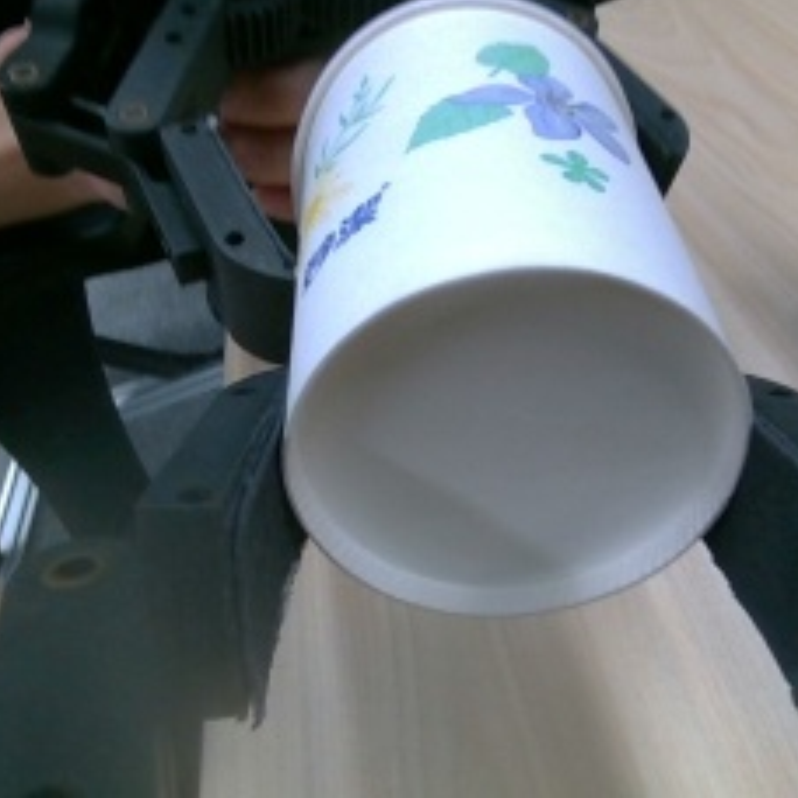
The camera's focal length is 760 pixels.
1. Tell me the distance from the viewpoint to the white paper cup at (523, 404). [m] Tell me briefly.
Around 0.074 metres.
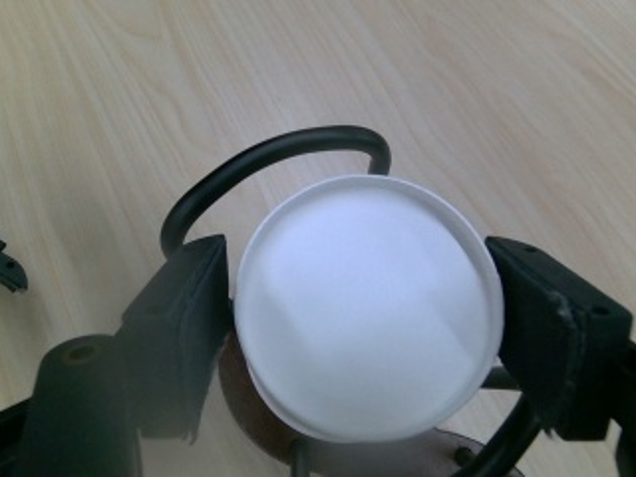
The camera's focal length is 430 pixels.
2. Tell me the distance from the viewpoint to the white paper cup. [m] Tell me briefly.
Around 0.083 metres.
